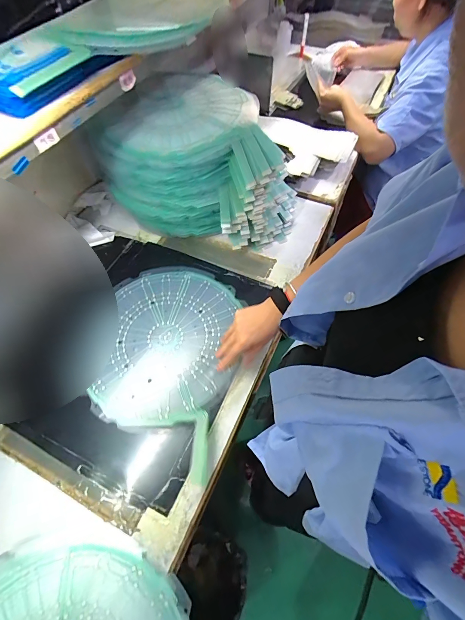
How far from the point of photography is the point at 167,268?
73.3cm

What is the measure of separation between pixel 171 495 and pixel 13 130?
23.13 inches

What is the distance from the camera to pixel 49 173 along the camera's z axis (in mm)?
723

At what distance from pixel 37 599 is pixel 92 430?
221 millimetres

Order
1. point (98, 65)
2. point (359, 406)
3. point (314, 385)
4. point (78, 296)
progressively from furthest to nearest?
point (78, 296) > point (98, 65) > point (314, 385) > point (359, 406)

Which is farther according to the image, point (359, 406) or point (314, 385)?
point (314, 385)

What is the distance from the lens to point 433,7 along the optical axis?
0.819m

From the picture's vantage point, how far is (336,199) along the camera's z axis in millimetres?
828

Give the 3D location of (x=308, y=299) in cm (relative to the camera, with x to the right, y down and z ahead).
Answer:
(8.6, -1.1, 34.3)

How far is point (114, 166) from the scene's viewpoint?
2.157 feet

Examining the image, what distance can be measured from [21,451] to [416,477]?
608 millimetres

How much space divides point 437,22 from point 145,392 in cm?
124.5

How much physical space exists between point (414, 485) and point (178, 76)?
93.2 centimetres

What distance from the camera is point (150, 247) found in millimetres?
782

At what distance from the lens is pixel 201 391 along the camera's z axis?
55.9cm

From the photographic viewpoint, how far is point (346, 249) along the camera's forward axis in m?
0.327

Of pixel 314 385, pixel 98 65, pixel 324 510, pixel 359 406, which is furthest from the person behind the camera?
pixel 98 65

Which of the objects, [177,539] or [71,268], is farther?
[71,268]

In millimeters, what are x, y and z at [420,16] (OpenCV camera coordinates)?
(522, -814, 835)

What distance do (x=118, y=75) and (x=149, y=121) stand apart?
19.0 cm

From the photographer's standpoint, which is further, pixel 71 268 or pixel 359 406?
pixel 71 268

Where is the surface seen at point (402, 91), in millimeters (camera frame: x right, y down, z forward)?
(508, -652, 901)

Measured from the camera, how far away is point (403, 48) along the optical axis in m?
1.181
